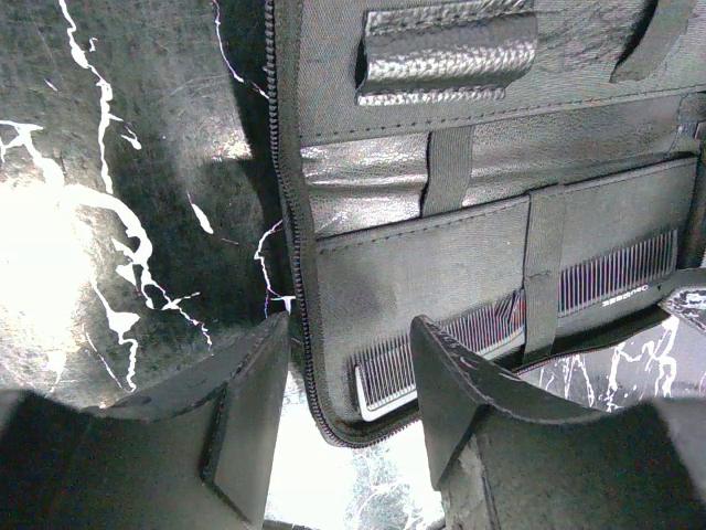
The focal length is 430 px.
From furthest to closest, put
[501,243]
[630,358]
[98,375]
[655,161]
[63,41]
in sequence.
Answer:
[630,358]
[655,161]
[501,243]
[98,375]
[63,41]

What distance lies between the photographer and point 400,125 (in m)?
0.13

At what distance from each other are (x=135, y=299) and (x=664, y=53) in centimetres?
20.6

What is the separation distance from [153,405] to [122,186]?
7.4 centimetres

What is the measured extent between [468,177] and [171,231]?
0.334ft

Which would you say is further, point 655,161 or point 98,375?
point 655,161

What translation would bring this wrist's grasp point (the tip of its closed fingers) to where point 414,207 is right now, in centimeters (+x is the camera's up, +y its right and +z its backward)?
(4.1, 2.3, -0.2)

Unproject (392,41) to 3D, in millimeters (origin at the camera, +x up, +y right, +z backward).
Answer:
(60, 10, -114)

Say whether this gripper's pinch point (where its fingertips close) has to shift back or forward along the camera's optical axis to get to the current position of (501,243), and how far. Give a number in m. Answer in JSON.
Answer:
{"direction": "forward", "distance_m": 0.023}

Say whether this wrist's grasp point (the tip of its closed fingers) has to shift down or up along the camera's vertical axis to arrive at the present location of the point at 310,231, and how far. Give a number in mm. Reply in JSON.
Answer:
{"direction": "up", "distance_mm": 31}

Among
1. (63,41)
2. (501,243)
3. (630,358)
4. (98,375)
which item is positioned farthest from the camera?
(630,358)

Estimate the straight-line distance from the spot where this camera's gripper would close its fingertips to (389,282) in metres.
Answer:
0.02

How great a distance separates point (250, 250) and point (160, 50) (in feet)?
0.20

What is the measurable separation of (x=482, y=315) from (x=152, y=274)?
127 mm

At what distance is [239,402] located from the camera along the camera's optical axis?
0.08m

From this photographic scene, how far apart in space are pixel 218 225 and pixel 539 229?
127 mm

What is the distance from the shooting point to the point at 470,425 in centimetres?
7.4

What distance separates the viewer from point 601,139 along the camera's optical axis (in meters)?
0.17

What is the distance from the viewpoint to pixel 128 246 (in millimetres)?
124

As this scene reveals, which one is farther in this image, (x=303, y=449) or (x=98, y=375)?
(x=303, y=449)

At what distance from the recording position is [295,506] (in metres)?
0.18

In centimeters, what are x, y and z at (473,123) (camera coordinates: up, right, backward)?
(4.9, 4.0, -14.3)

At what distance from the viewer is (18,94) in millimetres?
104

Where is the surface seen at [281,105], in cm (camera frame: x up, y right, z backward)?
(4.2, -1.9, -11.1)

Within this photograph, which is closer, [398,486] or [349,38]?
[349,38]

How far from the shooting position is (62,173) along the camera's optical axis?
0.11 meters

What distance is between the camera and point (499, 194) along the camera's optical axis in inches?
6.53
